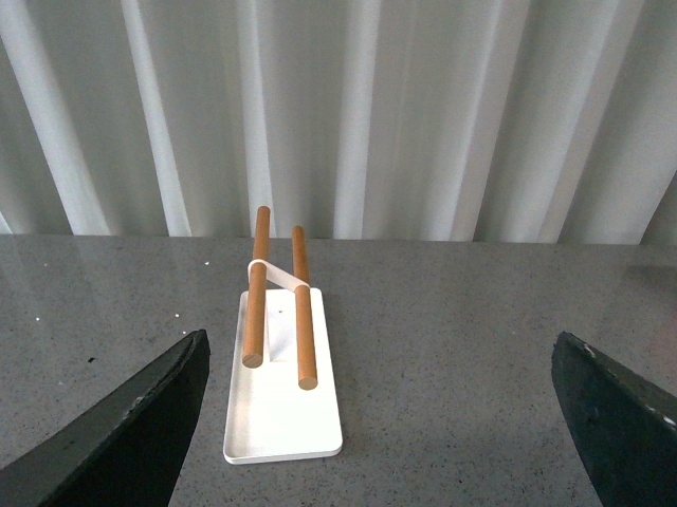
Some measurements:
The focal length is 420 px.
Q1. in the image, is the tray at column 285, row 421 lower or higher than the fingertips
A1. lower

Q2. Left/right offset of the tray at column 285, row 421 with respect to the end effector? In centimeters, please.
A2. left: 6.0 centimeters

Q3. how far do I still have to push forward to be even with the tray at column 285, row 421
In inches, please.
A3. roughly 7.8 inches

